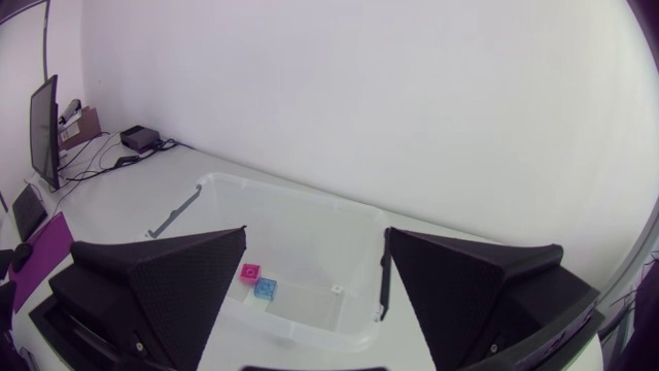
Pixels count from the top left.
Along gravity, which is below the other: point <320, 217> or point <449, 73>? Point <320, 217>
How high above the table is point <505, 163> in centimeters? 20.5 centimetres
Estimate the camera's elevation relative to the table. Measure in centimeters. 36.9 centimetres
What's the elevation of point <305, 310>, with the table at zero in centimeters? 0.0 centimetres
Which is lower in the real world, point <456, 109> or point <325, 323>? Point <325, 323>
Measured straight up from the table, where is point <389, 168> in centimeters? 11.0 centimetres
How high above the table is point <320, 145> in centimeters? 12.4 centimetres
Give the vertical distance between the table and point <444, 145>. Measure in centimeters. 20.0 centimetres
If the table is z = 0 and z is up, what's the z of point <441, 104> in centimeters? 28.7 centimetres
